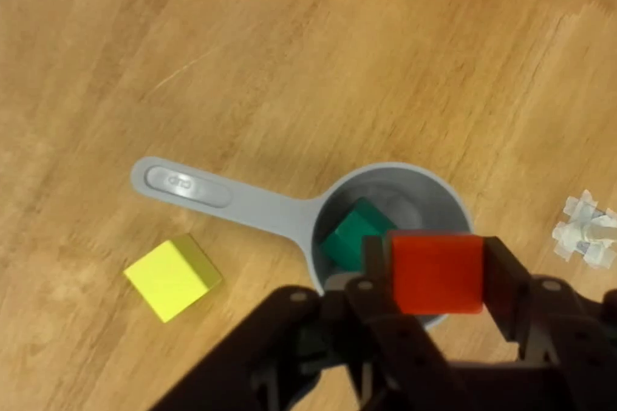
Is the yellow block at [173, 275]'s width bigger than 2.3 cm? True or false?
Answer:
true
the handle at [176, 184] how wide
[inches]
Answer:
0.7 in
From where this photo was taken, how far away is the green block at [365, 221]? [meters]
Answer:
0.236 m
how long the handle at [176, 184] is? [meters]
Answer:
0.087 m
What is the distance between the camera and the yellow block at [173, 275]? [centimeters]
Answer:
23.1 cm
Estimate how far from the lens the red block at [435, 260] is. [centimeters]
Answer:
15.7 cm
